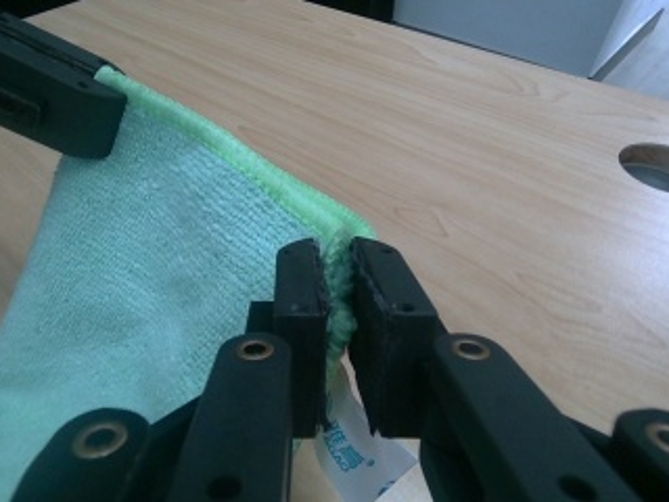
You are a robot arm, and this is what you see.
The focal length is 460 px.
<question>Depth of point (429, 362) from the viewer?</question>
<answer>7.1 centimeters</answer>
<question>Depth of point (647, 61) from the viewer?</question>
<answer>176.0 centimeters</answer>
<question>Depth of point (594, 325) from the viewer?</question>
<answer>20.3 centimeters</answer>
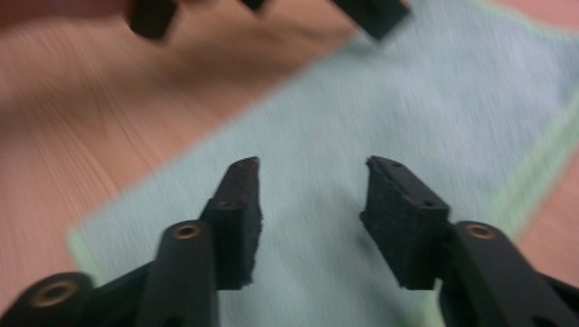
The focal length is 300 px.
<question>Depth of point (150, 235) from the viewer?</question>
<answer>13.3 centimeters</answer>
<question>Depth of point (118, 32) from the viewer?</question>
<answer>25.4 centimeters</answer>
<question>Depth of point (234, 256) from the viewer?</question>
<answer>7.2 centimeters</answer>
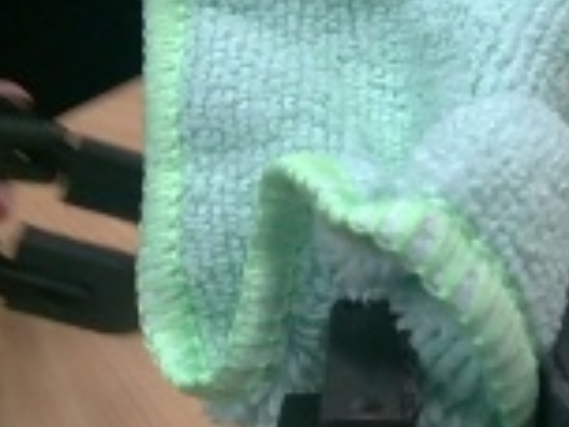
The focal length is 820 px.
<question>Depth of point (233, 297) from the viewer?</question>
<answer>9.9 centimeters</answer>
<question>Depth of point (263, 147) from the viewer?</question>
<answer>10.1 centimeters</answer>
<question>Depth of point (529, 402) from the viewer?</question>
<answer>8.0 centimeters</answer>
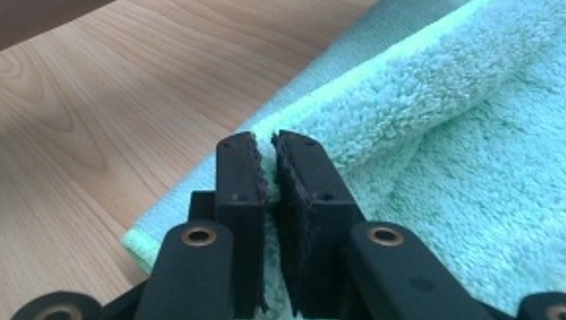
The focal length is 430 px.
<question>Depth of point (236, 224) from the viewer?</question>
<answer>7.8 centimeters</answer>
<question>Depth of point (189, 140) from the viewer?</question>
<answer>20.0 centimeters</answer>
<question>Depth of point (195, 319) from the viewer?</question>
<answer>5.4 centimeters</answer>
